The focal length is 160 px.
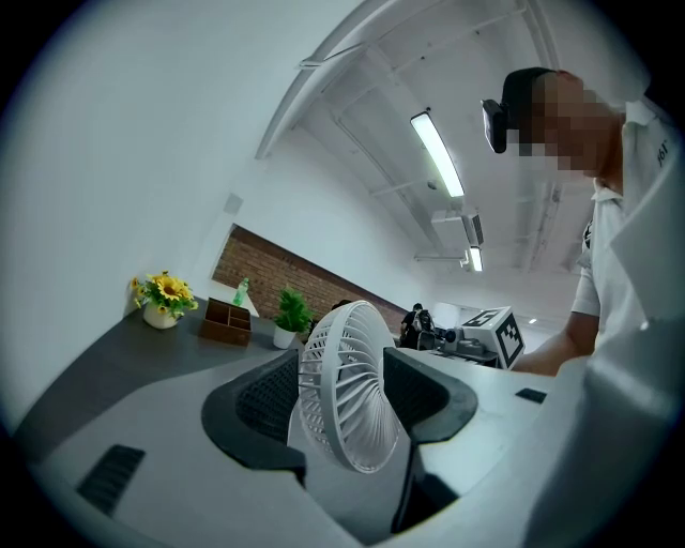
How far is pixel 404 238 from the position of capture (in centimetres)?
371.5

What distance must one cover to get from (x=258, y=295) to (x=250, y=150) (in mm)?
1648

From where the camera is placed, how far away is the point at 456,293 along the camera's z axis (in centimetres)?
452.1

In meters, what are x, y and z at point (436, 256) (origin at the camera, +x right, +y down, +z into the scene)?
(2.545, -0.478, 3.882)

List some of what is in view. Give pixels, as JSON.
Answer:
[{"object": "fan", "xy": [349, 402]}]

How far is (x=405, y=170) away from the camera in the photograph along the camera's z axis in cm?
224.7

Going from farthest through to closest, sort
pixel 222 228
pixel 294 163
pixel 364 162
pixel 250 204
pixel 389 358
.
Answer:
pixel 364 162
pixel 294 163
pixel 250 204
pixel 222 228
pixel 389 358

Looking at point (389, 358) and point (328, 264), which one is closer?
point (389, 358)

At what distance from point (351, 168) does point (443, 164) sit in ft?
4.894

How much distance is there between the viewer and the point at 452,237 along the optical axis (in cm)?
257.9

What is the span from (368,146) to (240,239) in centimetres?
225.4

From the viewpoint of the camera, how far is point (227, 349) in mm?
502

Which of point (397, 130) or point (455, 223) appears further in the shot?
point (455, 223)

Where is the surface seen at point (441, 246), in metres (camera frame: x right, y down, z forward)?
(2.566, -0.700, 3.653)

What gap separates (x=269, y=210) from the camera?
185.9 centimetres

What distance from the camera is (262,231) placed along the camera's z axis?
73.12 inches

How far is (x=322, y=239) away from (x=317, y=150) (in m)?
1.400

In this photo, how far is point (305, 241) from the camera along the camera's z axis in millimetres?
2237
